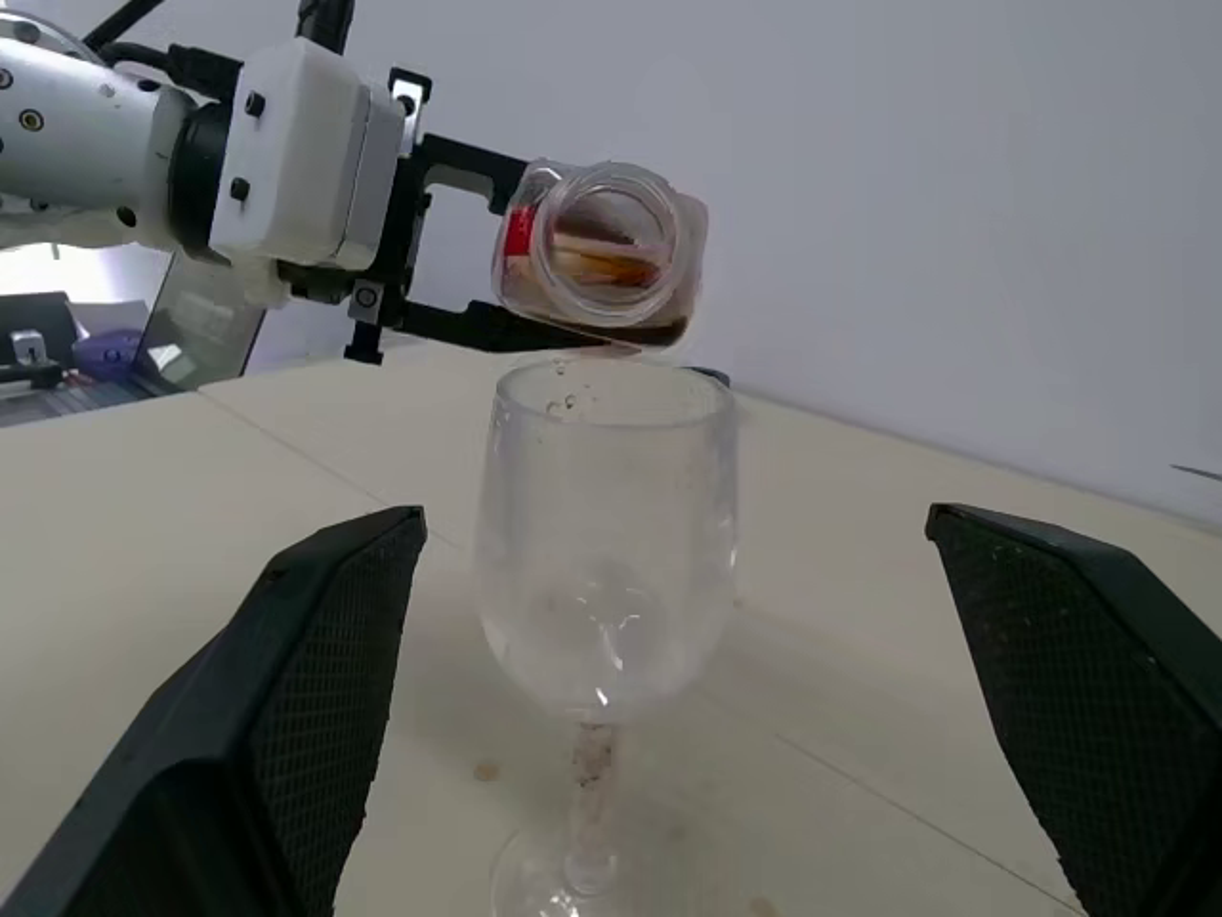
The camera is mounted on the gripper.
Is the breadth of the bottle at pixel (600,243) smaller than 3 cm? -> No.
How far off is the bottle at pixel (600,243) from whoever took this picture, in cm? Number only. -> 18.9
